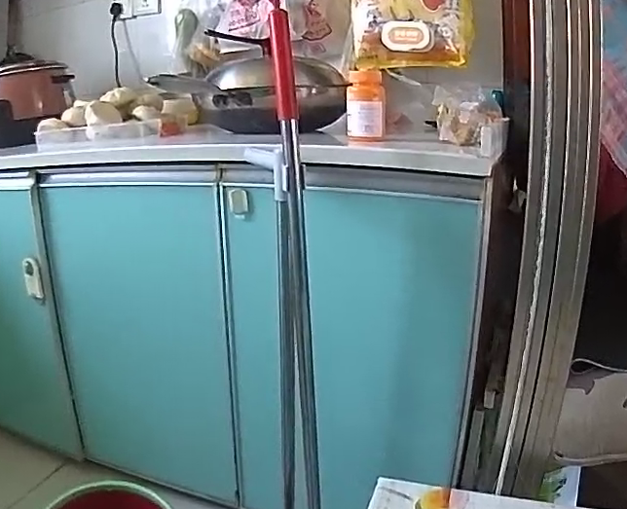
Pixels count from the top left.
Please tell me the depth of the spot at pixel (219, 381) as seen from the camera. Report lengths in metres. 1.074 metres
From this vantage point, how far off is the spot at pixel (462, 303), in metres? 0.865 metres
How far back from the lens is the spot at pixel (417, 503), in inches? 23.2 inches
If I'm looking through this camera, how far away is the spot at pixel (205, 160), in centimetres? 93.2 centimetres
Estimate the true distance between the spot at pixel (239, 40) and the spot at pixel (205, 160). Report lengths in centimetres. 31.2 centimetres
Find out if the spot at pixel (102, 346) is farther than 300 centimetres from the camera no
